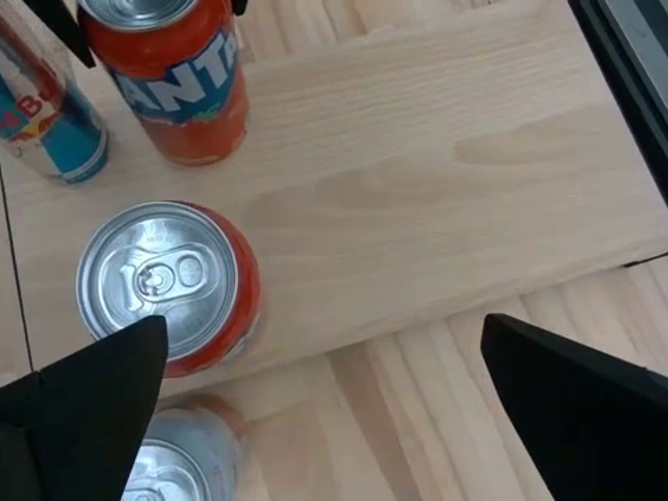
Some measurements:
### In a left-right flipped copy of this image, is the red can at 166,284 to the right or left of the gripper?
right

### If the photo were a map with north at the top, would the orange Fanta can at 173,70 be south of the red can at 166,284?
no

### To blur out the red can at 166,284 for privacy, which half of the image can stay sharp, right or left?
right

